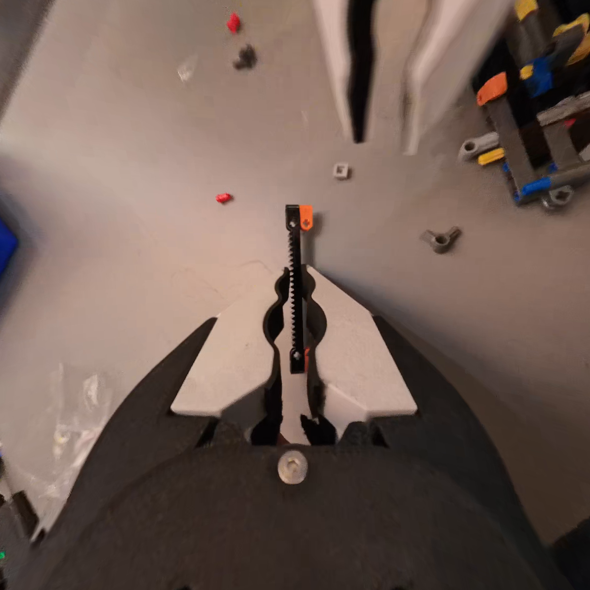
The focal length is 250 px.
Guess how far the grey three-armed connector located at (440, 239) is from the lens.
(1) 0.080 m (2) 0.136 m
2
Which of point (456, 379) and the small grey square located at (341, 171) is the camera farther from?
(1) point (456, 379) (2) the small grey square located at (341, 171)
2
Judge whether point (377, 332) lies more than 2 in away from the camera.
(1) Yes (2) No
1
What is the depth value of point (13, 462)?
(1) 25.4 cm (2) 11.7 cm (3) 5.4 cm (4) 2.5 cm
1
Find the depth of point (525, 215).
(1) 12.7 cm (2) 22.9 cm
1
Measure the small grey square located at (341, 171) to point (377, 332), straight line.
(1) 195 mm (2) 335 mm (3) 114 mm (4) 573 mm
3
